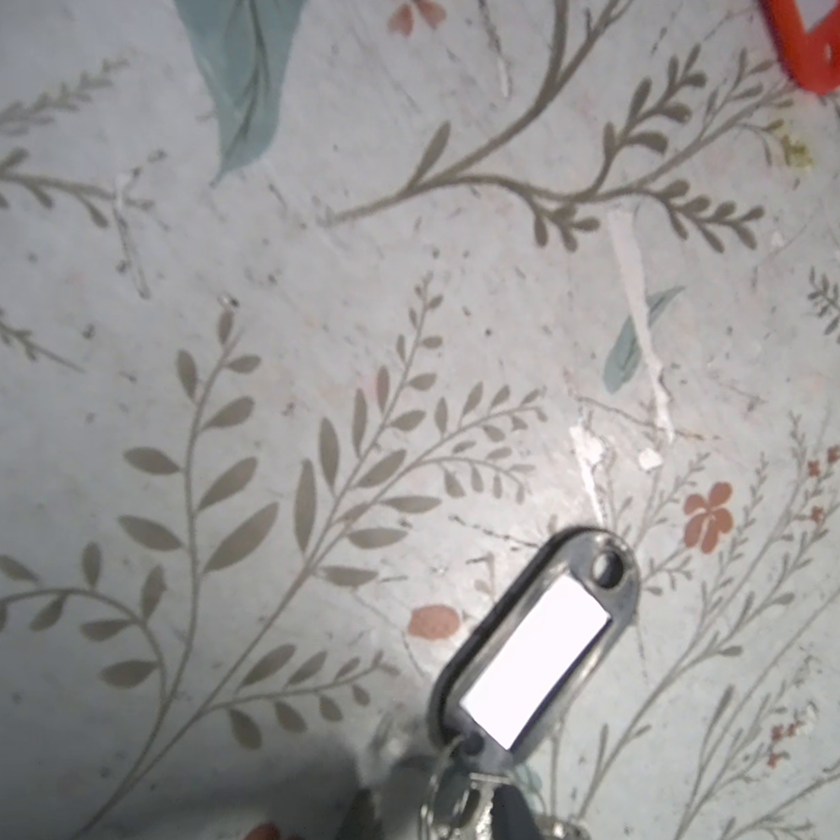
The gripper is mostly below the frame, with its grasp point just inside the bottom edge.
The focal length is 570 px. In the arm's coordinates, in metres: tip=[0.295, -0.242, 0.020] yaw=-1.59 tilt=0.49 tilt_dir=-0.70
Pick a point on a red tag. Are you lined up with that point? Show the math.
Red tag: pixel (820, 31)
Spot straight below the gripper: (415, 795)
Gap right in the image: about 0.082 m
Gap up in the image: about 0.134 m
Image right, in the arm's axes = (cos(yaw), sin(yaw)) = (cos(-1.59), sin(-1.59)) = (-0.019, -1.000)
Image up, in the arm's axes = (-sin(yaw), cos(yaw)) = (1.000, -0.019)
Move = gap right * image right + gap up * image up = 0.082 * (-0.019, -1.000) + 0.134 * (1.000, -0.019) = (0.132, -0.085) m
Target = tip + move = (0.295, -0.242) + (0.132, -0.085) = (0.427, -0.327) m
Distance to move = sqrt(0.132^2 + (-0.085)^2) = 0.157 m
Lined up (within 0.02 m)? 0.157 >= 0.02, so no
